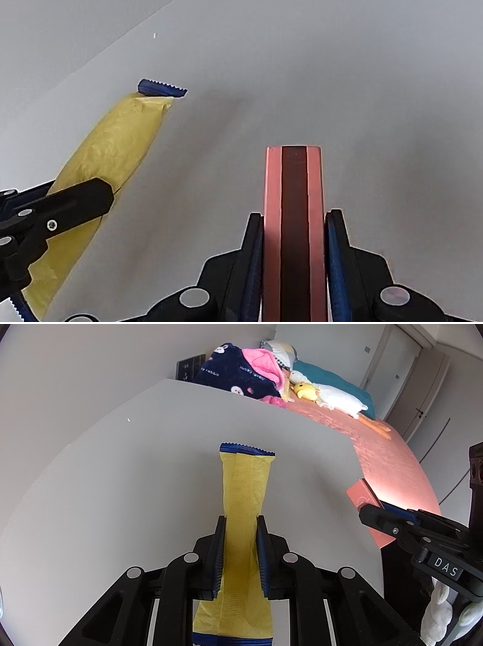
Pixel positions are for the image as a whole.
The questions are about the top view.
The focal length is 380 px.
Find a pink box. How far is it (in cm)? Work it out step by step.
Pixel: (294, 241)
Edge pixels: (264, 247), (324, 247)
Size in the image = 324 - 264 = 60 px
True size ≈ 1.8 cm
Depth = focal length * true size / size in the image = 380 * 1.8 / 60 = 11.4 cm
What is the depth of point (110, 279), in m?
0.199
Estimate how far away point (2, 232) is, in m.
0.110
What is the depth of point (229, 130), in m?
0.262
